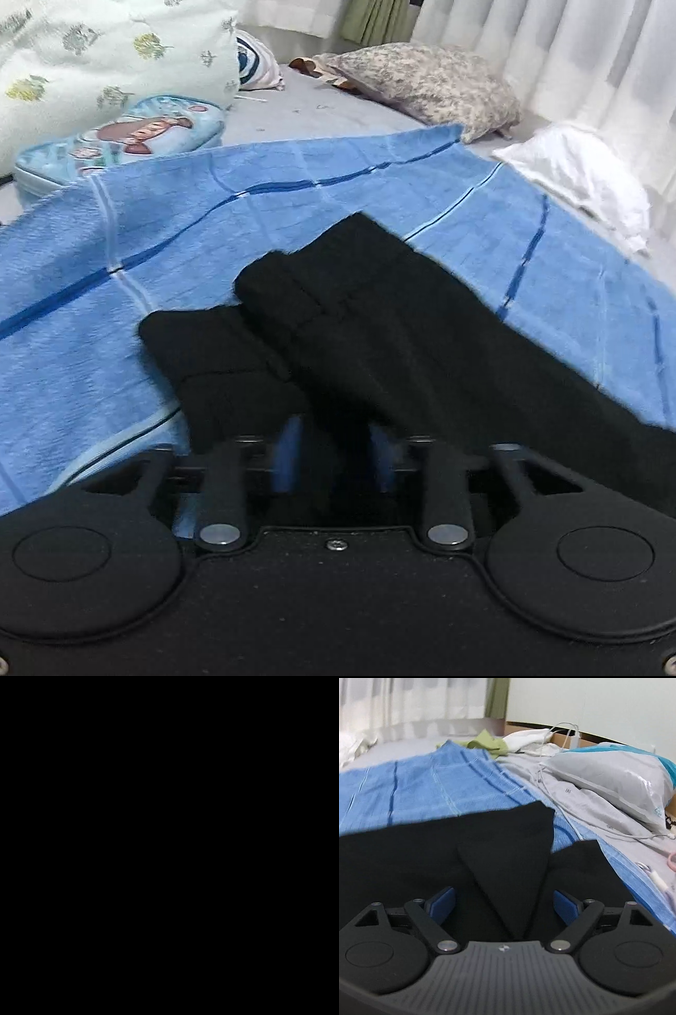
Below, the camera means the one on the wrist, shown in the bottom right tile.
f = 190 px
(1) Camera distance of the spot at pixel x=661, y=900 (centimetres)? Number only.
Solution: 14.3
(2) delta depth the spot at pixel x=467, y=735 vs the spot at pixel x=620, y=786 (centimetres)? Number only.
Solution: 101.8
(3) distance camera the spot at pixel x=407, y=732
(in centimetres) Number only.
Solution: 117.1
(4) At what distance from the camera does the spot at pixel x=452, y=763 appear (centimetres)? Number only.
Solution: 46.8
(5) Camera distance of the spot at pixel x=374, y=700 (centimetres)? Number only.
Solution: 84.0
(6) What is the distance between the camera and the spot at pixel x=430, y=719 (centimetres)? Number only.
Solution: 115.4
(7) dist the spot at pixel x=407, y=732 to the spot at pixel x=620, y=786 (centimetres)? Number only.
Solution: 151.7
